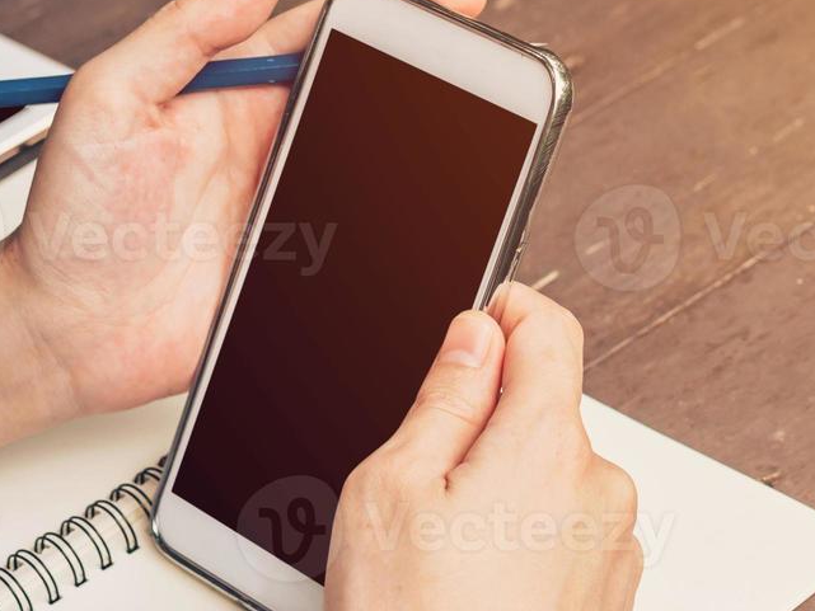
From the smartphone at pixel (354,278) to the spot at pixel (0,156) it is 0.137 meters.
Seen from the camera, of the spot at pixel (0,156) and the spot at pixel (474,277) the further one is the spot at pixel (0,156).
In the depth comparison of the spot at pixel (663,447) and the spot at pixel (641,31), the closer one is the spot at pixel (663,447).
The depth at the smartphone at pixel (354,278) is 0.521 meters.
The depth of the blue pencil is 0.564 meters.
